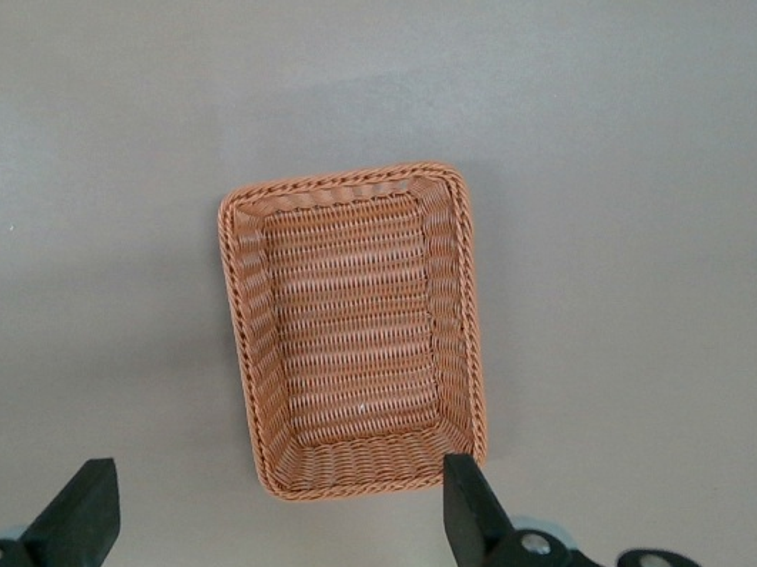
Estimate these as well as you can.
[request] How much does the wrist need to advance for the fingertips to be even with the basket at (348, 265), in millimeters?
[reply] Roughly 437 mm ahead of the tips.
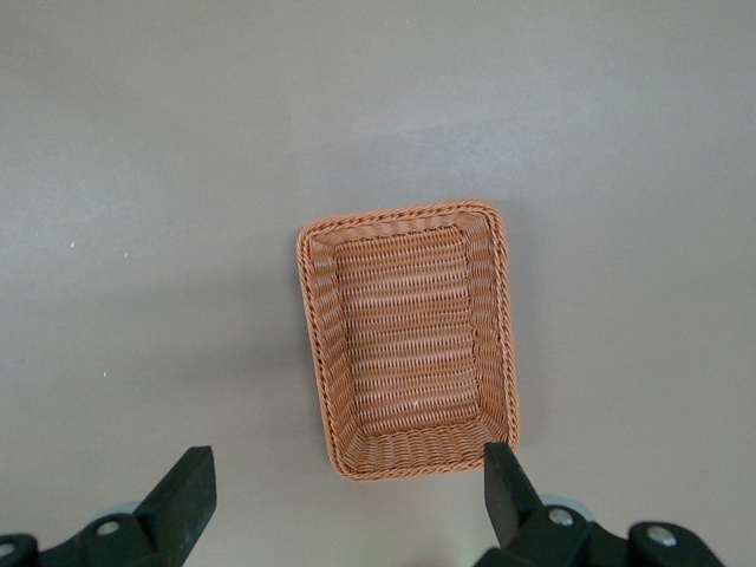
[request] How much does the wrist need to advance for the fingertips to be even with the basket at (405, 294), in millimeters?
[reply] Roughly 438 mm ahead of the tips.
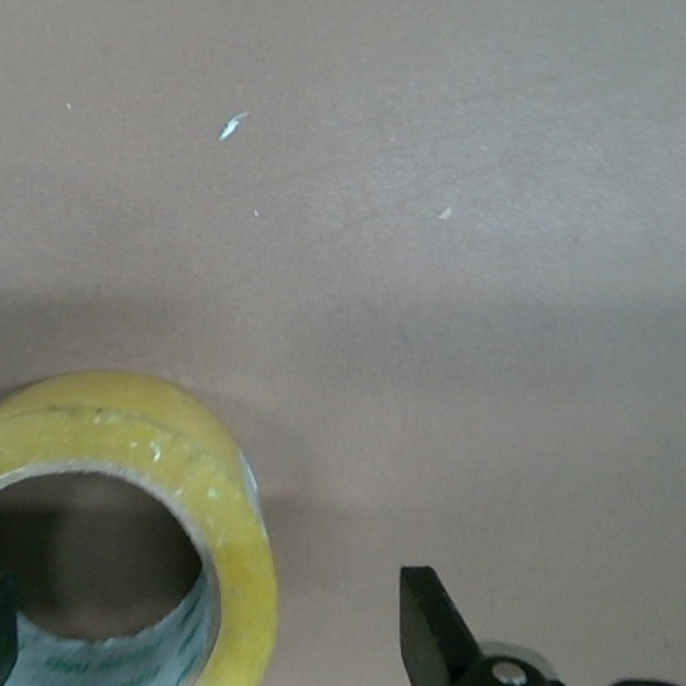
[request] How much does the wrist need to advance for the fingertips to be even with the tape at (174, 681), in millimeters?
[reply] Roughly 13 mm ahead of the tips.
